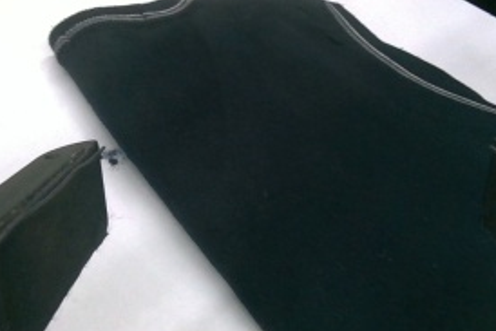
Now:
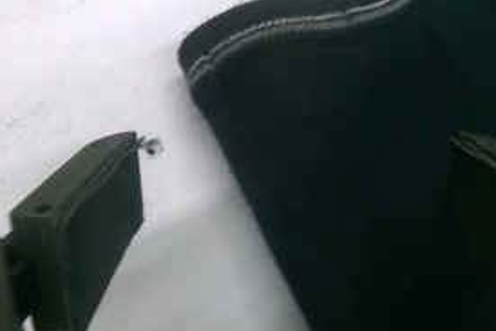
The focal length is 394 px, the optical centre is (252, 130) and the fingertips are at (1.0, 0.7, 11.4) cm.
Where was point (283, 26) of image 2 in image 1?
[105, 18]
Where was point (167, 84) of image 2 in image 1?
[43, 59]
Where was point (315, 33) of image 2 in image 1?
[124, 22]
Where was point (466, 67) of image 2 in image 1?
[209, 39]
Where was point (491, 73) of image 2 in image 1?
[222, 41]
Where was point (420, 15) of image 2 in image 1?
[187, 16]
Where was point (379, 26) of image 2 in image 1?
[163, 21]
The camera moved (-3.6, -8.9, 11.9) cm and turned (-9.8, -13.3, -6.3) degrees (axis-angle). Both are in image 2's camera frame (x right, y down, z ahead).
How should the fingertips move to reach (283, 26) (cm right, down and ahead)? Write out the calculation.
Match in image 1: (105, 18)
Lens distortion: small
Corrected for the turn = (105, 18) rotated by (9.8, 13.3, 6.3) degrees = (213, -62)
Disparity in y = -62 - 26 = -88 px
Pixels from centre = -62 - 130 = -192 px
Depth = (focal length · move down - pixels from centre · move ahead) / disparity = (394 · (-8.9) - (-192) · 11.9) / (-88) = (-3506.6 - (-2284.8)) / (-88) = -1221.8 / (-88) = 13.9 cm
Right of the camera = (x - centre x) · depth / focal length = (283 - 252) · 13.9 / 394 = 1.1 cm
Down from the camera = (y - centre y) · depth / focal length = (26 - 130) · 13.9 / 394 = -3.7 cm
Offset = (right, down, depth) - fingertips = (1.1, -3.7, 13.9) - (1.0, 0.7, 11.4) = (0.1, -4.4, 2.5) cm
Between the fingers? no
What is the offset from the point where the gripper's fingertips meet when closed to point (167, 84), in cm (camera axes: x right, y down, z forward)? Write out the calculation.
Match in image 1: (43, 59)
Lens distortion: small
Corrected for the turn = (43, 59) rotated by (9.8, 13.3, 6.3) degrees = (154, -21)
Disparity in y = -21 - 84 = -105 px
Pixels from centre = -21 - 130 = -151 px
Depth = (focal length · move down - pixels from centre · move ahead) / disparity = (394 · (-8.9) - (-151) · 11.9) / (-105) = (-3506.6 - (-1796.9)) / (-105) = -1709.7 / (-105) = 16.3 cm
Right of the camera = (x - centre x) · depth / focal length = (167 - 252) · 16.3 / 394 = -3.5 cm
Down from the camera = (y - centre y) · depth / focal length = (84 - 130) · 16.3 / 394 = -1.9 cm
Offset = (right, down, depth) - fingertips = (-3.5, -1.9, 16.3) - (1.0, 0.7, 11.4) = (-4.5, -2.6, 4.9) cm
Between the fingers? no
